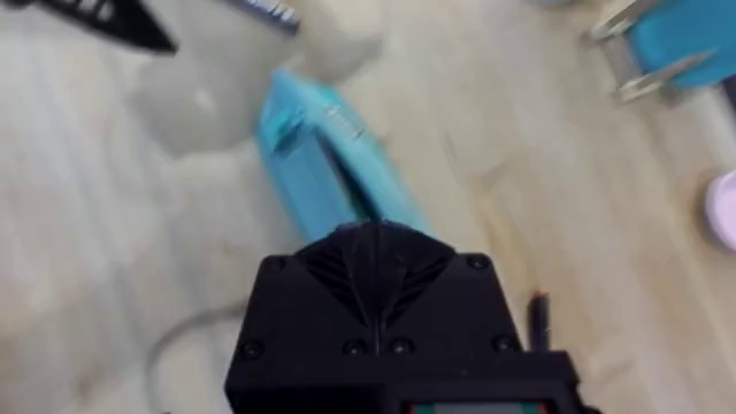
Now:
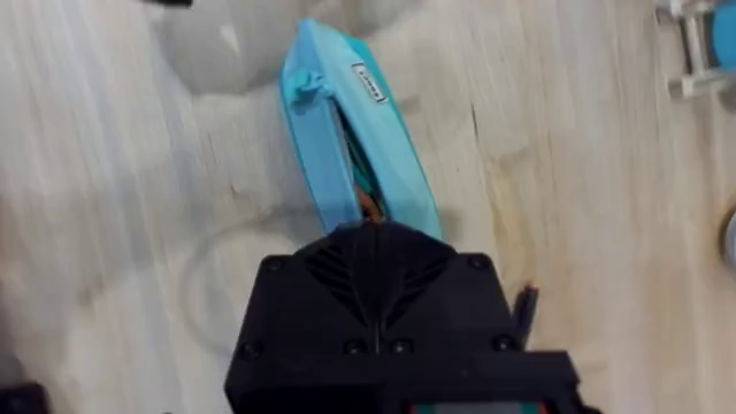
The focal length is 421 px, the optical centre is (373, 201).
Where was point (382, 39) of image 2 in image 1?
[350, 84]
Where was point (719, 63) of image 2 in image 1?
[650, 69]
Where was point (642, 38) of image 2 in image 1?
[577, 56]
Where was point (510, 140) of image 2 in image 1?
[485, 159]
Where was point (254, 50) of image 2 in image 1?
[231, 109]
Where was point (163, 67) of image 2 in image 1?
[143, 137]
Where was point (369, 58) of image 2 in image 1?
[342, 100]
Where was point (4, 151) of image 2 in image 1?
out of view
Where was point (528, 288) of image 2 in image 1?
[537, 294]
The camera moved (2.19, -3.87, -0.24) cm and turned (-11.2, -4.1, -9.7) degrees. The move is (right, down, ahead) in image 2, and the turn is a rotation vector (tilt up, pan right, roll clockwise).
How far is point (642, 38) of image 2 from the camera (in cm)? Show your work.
Match in image 1: (577, 56)
Lens distortion: small
Corrected for the turn = (577, 56) rotated by (11.2, 4.1, 9.7) degrees = (668, -7)
Parallax in y = -7 − 38 = -45 px
Pixels from centre = -7 − 201 = -208 px
Depth = (focal length × move down − pixels from centre × move ahead) ÷ parallax = (421 × (-3.87) − (-208) × (-0.24)) ÷ (-45) = (-1629.27 − 49.92) ÷ (-45) = -1679.19 ÷ (-45) = 37.3 cm
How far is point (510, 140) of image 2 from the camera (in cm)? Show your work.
Match in image 1: (485, 159)
Lens distortion: small
Corrected for the turn = (485, 159) rotated by (11.2, 4.1, 9.7) degrees = (536, 95)
Parallax in y = 95 − 140 = -45 px
Pixels from centre = 95 − 201 = -106 px
Depth = (focal length × move down − pixels from centre × move ahead) ÷ parallax = (421 × (-3.87) − (-106) × (-0.24)) ÷ (-45) = (-1629.27 − 25.44) ÷ (-45) = -1654.71 ÷ (-45) = 36.8 cm
